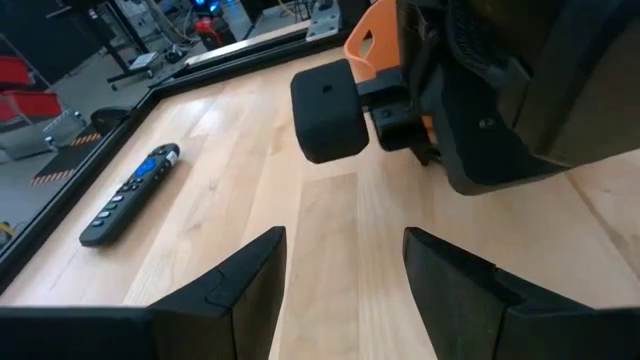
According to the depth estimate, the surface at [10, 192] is 259 centimetres from the camera.
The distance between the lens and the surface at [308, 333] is 19 centimetres.
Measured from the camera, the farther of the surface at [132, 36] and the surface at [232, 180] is the surface at [132, 36].
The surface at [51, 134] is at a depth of 299 centimetres.
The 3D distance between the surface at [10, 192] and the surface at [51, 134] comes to 67 centimetres.
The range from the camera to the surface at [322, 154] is 19 centimetres.
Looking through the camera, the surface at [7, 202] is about 246 centimetres away.
